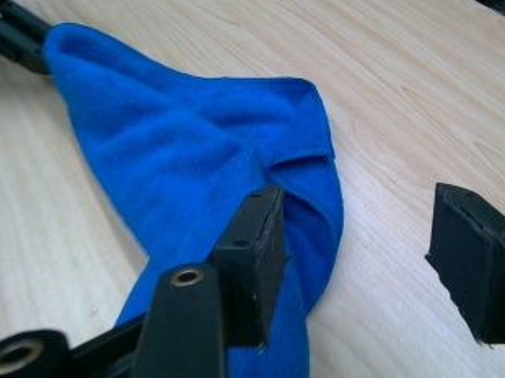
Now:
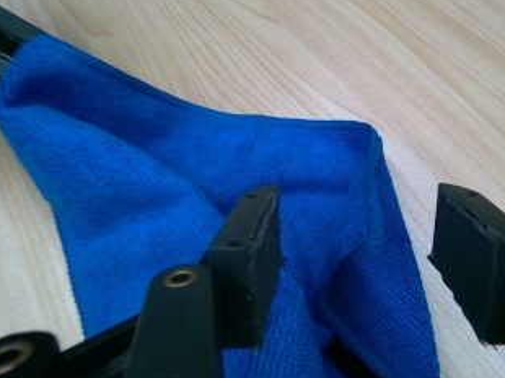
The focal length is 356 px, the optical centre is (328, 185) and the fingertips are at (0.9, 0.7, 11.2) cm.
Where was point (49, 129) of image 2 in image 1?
[85, 66]
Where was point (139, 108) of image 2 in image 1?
[137, 66]
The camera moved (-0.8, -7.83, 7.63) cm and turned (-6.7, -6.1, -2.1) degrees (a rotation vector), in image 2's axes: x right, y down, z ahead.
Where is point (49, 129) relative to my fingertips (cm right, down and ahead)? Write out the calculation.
In image 1: (85, 66)
Lens distortion: small
Corrected for the turn = (85, 66) rotated by (6.7, 6.1, 2.1) degrees = (132, 19)
Parallax in y = 19 − 129 = -110 px
Pixels from centre = 19 − 185 = -166 px
Depth = (focal length × move down − pixels from centre × move ahead) ÷ parallax = (356 × (-7.83) − (-166) × 7.63) ÷ (-110) = (-2787.48 − (-1266.58)) ÷ (-110) = -1520.9 ÷ (-110) = 13.8 cm
Right of the camera = (x − centre x) × depth ÷ focal length = (49 − 328) × 13.8 ÷ 356 = -10.8 cm
Down from the camera = (y − centre y) × depth ÷ focal length = (129 − 185) × 13.8 ÷ 356 = -2.2 cm
From the fingertips = (right, down, depth) − fingertips = (-10.8, -2.2, 13.8) − (0.9, 0.7, 11.2) = (-11.7, -2.9, 2.6) cm
Between the fingers? no
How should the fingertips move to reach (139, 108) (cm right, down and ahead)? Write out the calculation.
In image 1: (137, 66)
Lens distortion: small
Corrected for the turn = (137, 66) rotated by (6.7, 6.1, 2.1) degrees = (181, 19)
Parallax in y = 19 − 108 = -89 px
Pixels from centre = 19 − 185 = -166 px
Depth = (focal length × move down − pixels from centre × move ahead) ÷ parallax = (356 × (-7.83) − (-166) × 7.63) ÷ (-89) = (-2787.48 − (-1266.58)) ÷ (-89) = -1520.9 ÷ (-89) = 17.1 cm
Right of the camera = (x − centre x) × depth ÷ focal length = (139 − 328) × 17.1 ÷ 356 = -9.1 cm
Down from the camera = (y − centre y) × depth ÷ focal length = (108 − 185) × 17.1 ÷ 356 = -3.7 cm
From the fingertips = (right, down, depth) − fingertips = (-9.1, -3.7, 17.1) − (0.9, 0.7, 11.2) = (-10.0, -4.4, 5.9) cm
Between the fingers? no
